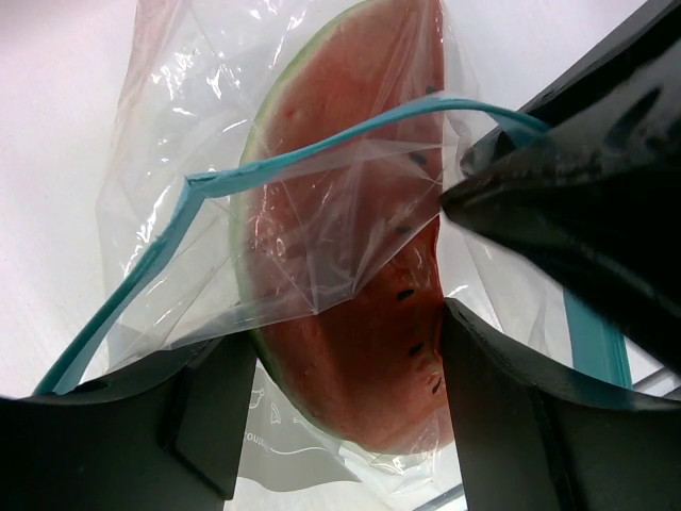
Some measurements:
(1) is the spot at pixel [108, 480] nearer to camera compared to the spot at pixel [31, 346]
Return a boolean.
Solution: True
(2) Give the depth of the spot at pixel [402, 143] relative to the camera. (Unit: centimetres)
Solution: 11.4cm.
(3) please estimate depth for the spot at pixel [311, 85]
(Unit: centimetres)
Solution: 10.4cm.
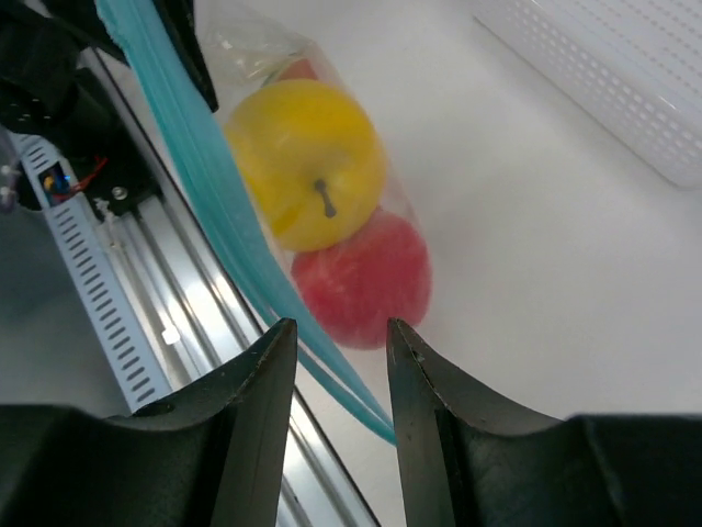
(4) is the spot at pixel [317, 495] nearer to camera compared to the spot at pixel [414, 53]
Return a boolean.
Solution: True
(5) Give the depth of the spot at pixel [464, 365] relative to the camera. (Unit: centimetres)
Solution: 34.2cm.
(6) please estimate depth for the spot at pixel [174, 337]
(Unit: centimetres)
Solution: 38.5cm.
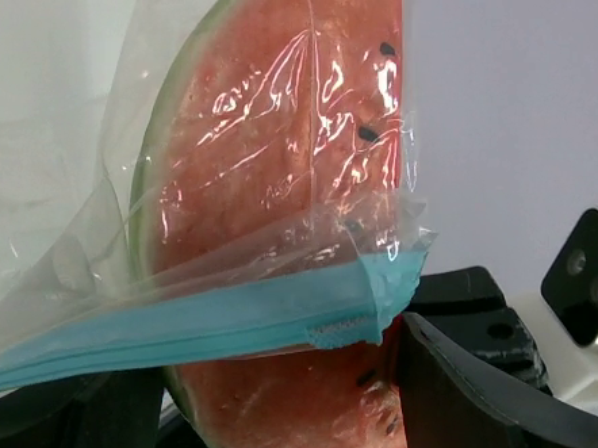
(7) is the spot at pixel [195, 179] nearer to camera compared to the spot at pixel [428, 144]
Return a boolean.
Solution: True
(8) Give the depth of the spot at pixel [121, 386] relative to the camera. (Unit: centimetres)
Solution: 10.1cm.
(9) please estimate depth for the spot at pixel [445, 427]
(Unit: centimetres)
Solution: 9.7cm.
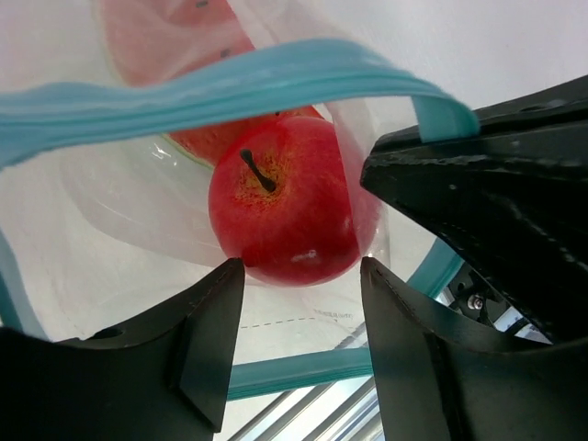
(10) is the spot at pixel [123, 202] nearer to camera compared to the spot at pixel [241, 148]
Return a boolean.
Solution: False
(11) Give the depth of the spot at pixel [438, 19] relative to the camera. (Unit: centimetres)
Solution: 26.3cm.
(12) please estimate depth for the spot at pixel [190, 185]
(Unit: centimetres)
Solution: 22.3cm.
